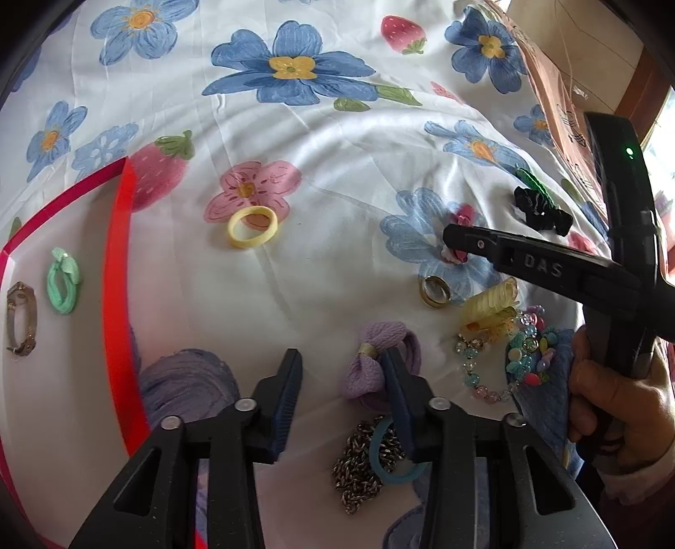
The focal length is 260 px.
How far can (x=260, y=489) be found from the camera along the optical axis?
0.310 ft

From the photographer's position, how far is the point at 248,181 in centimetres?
19.3

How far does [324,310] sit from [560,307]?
0.646 feet

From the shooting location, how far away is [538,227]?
0.707 ft

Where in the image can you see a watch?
(20, 316)

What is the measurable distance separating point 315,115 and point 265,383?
0.278m

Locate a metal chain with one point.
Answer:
[358, 461]

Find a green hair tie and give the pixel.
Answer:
[63,282]

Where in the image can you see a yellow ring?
[252,227]

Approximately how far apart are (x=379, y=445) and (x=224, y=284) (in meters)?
0.125

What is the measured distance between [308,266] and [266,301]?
0.116 ft

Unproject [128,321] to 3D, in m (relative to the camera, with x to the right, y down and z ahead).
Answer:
(-0.124, 0.019, 0.112)

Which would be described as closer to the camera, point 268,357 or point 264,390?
point 264,390

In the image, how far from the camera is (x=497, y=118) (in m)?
0.443

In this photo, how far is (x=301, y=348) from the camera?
134mm

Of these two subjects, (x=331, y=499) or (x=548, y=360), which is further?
(x=548, y=360)

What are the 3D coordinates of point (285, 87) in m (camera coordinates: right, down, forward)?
(-0.080, -0.286, 0.282)

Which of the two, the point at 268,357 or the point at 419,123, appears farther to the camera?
the point at 419,123

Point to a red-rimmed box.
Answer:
(116,270)

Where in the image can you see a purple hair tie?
[371,358]

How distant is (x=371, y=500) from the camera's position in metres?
0.098

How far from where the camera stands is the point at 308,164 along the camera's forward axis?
0.677ft

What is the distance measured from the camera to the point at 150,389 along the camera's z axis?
0.343 feet
